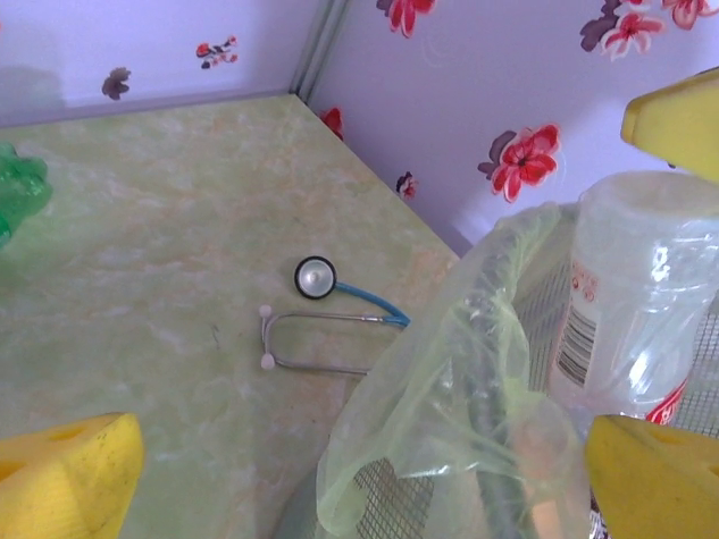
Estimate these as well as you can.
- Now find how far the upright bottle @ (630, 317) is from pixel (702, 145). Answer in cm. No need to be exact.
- 7 cm
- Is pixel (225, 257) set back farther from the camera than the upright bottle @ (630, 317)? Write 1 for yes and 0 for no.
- 1
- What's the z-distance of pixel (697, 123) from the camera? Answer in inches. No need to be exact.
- 5 in
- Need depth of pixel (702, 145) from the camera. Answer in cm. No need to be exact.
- 13 cm
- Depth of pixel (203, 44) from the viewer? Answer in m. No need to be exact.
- 0.56 m
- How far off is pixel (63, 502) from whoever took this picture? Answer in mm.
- 71 mm
